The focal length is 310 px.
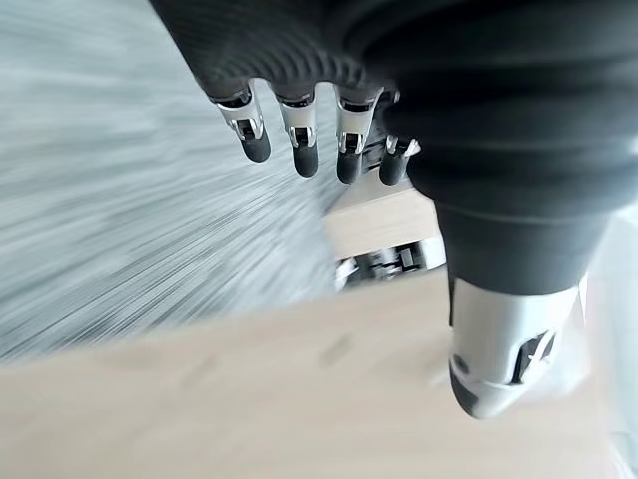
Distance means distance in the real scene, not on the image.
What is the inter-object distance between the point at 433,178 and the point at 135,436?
22.0cm

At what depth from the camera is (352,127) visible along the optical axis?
0.508 ft

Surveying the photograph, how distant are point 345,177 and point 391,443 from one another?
14.4cm

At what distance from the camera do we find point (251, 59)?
0.253ft

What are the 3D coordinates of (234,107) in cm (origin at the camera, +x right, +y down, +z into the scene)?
(-3.6, -5.7, 14.1)

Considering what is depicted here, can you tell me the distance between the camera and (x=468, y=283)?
7.2 cm

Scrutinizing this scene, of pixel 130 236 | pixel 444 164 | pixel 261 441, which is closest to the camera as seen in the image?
pixel 444 164

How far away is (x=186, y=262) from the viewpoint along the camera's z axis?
3.351ft

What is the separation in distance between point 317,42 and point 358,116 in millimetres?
84

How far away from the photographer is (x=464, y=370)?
86mm

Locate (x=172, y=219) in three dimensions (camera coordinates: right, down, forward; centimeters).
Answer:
(-46.5, -6.2, 102.6)

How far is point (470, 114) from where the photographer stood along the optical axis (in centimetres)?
5.3

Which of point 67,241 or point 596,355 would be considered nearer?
point 596,355

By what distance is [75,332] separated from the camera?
27.00 inches

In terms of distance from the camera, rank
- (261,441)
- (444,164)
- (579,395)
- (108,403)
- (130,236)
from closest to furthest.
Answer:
1. (444,164)
2. (579,395)
3. (261,441)
4. (108,403)
5. (130,236)

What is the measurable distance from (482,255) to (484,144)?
23mm

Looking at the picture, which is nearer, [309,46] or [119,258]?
[309,46]

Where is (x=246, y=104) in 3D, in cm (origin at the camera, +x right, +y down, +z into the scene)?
(-3.1, -5.9, 14.3)

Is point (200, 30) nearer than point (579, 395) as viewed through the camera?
Yes

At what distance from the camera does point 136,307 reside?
82.4 cm

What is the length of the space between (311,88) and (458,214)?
0.330ft

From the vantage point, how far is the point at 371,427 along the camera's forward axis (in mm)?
149

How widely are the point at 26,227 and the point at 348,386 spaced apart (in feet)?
2.62
